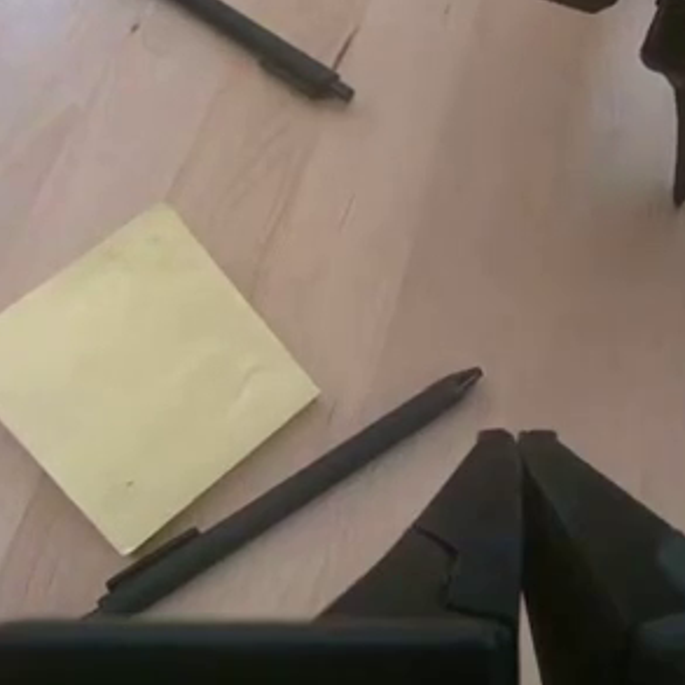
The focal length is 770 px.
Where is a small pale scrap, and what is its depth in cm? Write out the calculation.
Pixel: (129, 370)
Edge pixels: (36, 454), (237, 291)
Size in pixels = √((237 − 36)² + (454 − 291)²) = 259 px
Actual size ≈ 7.4 cm
Distance from the camera = focal length × actual size / size in pixels = 770 × 7.4 / 259 = 22.0 cm
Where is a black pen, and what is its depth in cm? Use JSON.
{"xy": [171, 566], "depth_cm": 22.4}
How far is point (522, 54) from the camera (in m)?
0.327
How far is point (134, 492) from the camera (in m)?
0.222
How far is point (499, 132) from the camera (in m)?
0.308
